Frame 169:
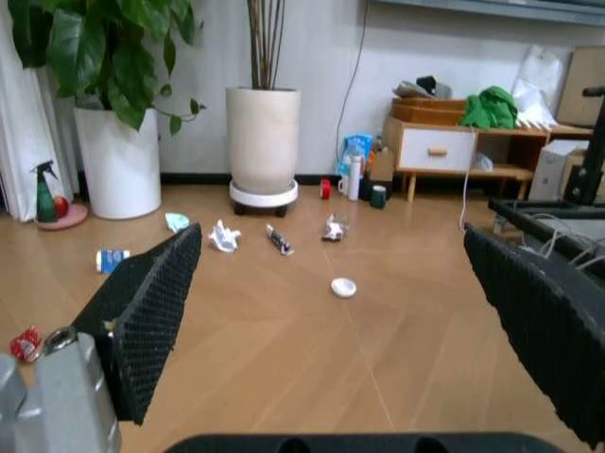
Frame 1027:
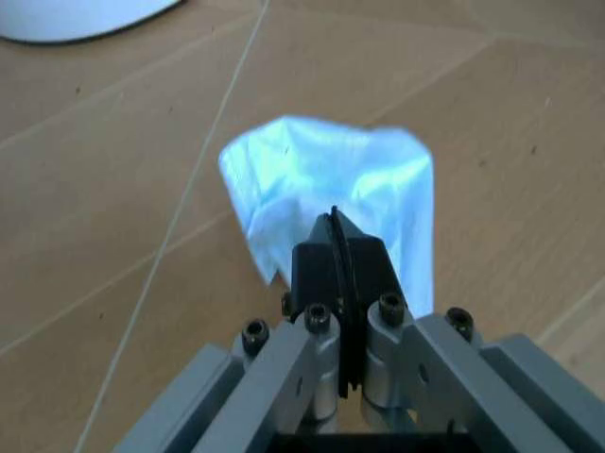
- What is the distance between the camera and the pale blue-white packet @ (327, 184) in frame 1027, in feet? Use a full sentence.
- The distance from the camera to the pale blue-white packet @ (327, 184) in frame 1027 comes out to 0.5 ft.
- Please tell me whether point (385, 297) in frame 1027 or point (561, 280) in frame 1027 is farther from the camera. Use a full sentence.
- Ranking point (385, 297) in frame 1027 and point (561, 280) in frame 1027 by depth, the farther comes out as point (561, 280) in frame 1027.
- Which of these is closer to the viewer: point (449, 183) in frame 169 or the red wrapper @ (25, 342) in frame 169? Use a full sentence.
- Of the red wrapper @ (25, 342) in frame 169 and point (449, 183) in frame 169, the one nearer the lens is the red wrapper @ (25, 342) in frame 169.
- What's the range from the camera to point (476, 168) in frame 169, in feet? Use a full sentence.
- The picture puts point (476, 168) in frame 169 at a depth of 6.5 ft.
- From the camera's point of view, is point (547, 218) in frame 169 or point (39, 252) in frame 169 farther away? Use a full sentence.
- Of the two, point (39, 252) in frame 169 and point (547, 218) in frame 169, the farther is point (547, 218) in frame 169.
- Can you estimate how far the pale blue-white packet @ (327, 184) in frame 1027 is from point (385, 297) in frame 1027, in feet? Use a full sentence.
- Going straight from point (385, 297) in frame 1027 to the pale blue-white packet @ (327, 184) in frame 1027 covers 0.2 ft.
